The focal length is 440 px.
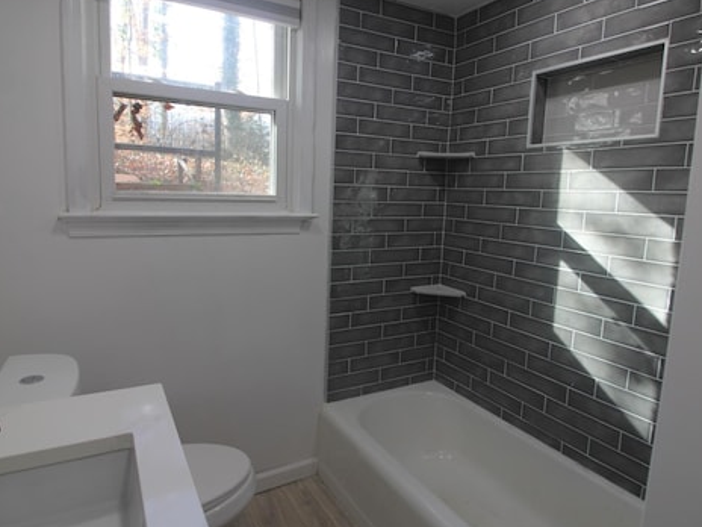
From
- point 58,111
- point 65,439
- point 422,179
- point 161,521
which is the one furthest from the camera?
point 422,179

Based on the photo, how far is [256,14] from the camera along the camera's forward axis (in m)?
1.84

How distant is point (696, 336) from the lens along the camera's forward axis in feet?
2.43

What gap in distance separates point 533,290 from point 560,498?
889 millimetres

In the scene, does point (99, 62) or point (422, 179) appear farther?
point (422, 179)

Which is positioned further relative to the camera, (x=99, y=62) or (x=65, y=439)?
(x=99, y=62)

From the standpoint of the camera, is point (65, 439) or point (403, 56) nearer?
point (65, 439)

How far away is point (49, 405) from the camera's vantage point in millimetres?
1017

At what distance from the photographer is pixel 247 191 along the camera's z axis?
2018 mm

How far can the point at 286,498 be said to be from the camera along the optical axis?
2.14m

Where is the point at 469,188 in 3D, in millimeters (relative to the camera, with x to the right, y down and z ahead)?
(628, -401, 2346)

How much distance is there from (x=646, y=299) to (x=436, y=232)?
1.10 metres

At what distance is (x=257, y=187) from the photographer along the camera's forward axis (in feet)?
6.70

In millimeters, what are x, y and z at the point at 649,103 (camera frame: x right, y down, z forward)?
(1108, -596, 1655)

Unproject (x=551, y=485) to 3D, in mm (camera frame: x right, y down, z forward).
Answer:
(868, 961, 1967)

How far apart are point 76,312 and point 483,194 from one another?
192 cm

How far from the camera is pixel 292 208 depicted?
2.09 m

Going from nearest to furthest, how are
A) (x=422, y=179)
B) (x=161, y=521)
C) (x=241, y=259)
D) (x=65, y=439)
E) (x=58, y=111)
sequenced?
(x=161, y=521)
(x=65, y=439)
(x=58, y=111)
(x=241, y=259)
(x=422, y=179)

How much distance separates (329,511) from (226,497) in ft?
2.57

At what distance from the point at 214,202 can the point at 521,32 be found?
5.26 feet

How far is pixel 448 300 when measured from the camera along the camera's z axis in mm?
2532

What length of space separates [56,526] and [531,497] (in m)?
1.92

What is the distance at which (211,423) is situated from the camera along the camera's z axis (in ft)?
6.63
